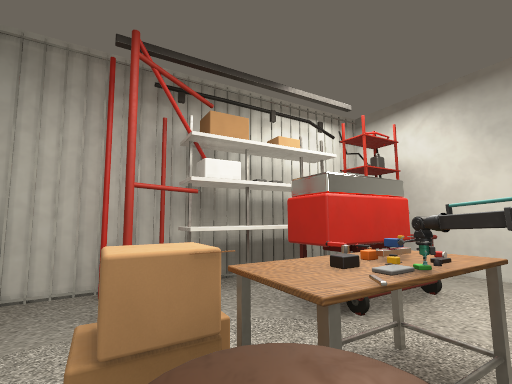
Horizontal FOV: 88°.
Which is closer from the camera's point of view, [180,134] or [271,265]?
[271,265]

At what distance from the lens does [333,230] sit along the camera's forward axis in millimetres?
2374

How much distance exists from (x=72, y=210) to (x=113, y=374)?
3.22 m

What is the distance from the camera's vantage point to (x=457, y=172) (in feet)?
15.15

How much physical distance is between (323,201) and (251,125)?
297.7 cm

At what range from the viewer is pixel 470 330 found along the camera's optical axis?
2286 mm

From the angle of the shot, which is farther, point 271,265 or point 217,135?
point 217,135

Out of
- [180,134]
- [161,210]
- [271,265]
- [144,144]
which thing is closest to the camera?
[271,265]

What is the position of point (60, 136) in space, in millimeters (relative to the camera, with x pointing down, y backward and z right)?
(-722, -3469, -2542)

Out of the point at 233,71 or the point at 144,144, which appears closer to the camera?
the point at 233,71

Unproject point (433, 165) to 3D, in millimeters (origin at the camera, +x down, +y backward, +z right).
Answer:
(-492, -4958, 3299)

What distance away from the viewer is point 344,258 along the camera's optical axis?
1.26m

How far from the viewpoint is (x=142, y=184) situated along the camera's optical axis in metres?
2.94

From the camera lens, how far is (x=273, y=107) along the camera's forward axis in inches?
209.41

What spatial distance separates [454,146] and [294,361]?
18.331 ft

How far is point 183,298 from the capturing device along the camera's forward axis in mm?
1044

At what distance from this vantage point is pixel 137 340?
950mm

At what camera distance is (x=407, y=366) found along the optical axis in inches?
68.36

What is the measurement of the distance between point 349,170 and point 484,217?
13.043 ft

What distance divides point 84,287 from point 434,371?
3.80 m

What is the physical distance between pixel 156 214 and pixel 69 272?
127.3cm

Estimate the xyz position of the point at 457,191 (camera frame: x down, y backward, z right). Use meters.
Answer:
(-0.009, -4.606, 3.479)

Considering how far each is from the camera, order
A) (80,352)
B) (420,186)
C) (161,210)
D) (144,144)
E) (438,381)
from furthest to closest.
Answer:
(420,186) > (144,144) > (161,210) > (438,381) > (80,352)
